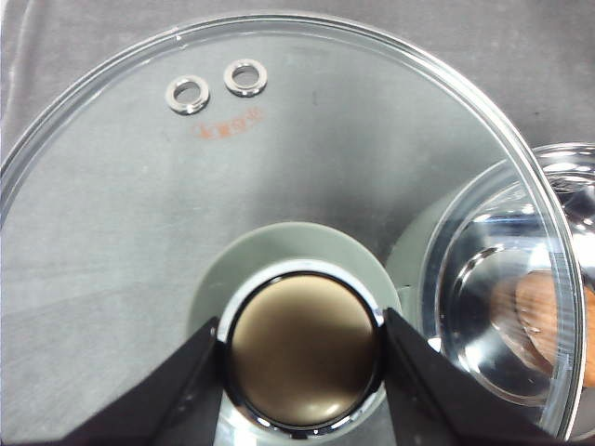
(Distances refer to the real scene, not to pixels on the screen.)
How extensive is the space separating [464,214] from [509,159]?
0.299ft

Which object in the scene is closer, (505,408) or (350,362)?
(505,408)

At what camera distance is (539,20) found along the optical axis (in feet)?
1.593

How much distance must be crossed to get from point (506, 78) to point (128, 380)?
1.619ft

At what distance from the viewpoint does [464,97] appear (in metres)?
0.175

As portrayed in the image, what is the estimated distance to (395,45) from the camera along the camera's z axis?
0.553 ft

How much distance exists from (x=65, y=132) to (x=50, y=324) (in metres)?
0.316

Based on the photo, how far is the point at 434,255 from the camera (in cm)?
28.2

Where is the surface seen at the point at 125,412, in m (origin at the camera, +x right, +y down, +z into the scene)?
(-0.033, 0.034, 0.076)

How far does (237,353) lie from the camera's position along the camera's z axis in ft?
0.344

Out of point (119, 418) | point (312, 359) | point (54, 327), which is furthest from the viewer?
point (54, 327)

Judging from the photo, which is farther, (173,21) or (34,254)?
(173,21)

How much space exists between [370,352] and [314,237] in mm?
38

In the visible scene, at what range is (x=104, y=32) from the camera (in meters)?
0.481

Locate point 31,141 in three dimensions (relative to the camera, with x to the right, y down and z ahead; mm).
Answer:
(-101, -29, 154)

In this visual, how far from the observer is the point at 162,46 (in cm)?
15.5

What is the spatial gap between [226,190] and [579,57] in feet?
1.373

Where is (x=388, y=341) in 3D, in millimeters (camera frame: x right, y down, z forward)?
(21, 31, 111)

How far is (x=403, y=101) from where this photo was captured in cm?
46.0

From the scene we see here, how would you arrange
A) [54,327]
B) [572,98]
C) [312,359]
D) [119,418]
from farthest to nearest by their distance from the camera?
1. [572,98]
2. [54,327]
3. [312,359]
4. [119,418]

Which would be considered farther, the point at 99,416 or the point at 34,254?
the point at 34,254

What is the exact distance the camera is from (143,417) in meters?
0.075

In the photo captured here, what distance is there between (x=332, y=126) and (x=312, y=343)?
37.2 centimetres
